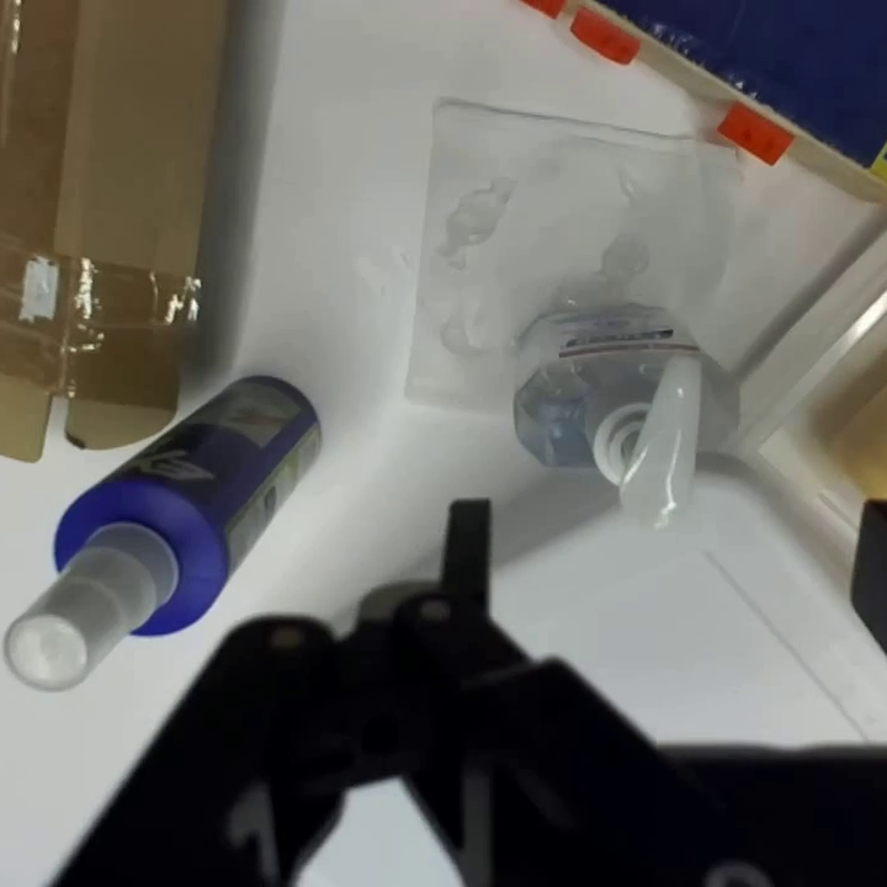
- Before I go further, how long is the white lid at pixel (x=112, y=587) (centimetres)?
- ~5.1 centimetres
- Can you tell whether the white lid at pixel (x=112, y=587) is broader than 0.95 centimetres? Yes or no?
- yes
- How far off is the white lid at pixel (x=112, y=587) from whoever took this picture (centimetres)?
- ~23.2 centimetres
